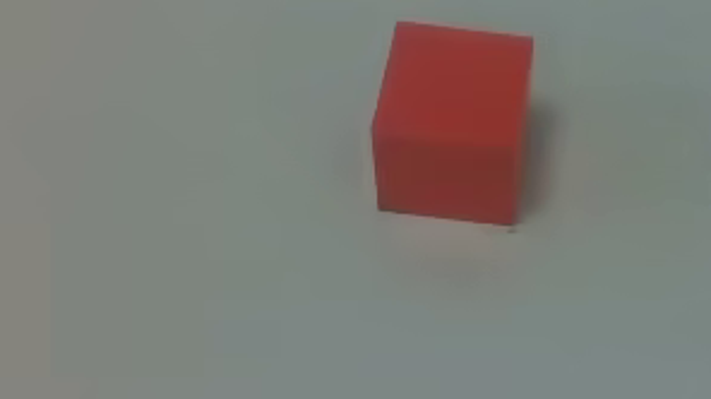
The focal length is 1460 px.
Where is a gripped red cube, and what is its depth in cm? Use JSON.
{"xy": [450, 123], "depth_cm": 38.4}
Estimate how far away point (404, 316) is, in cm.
40.0
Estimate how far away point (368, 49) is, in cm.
45.9
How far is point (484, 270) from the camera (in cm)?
41.0
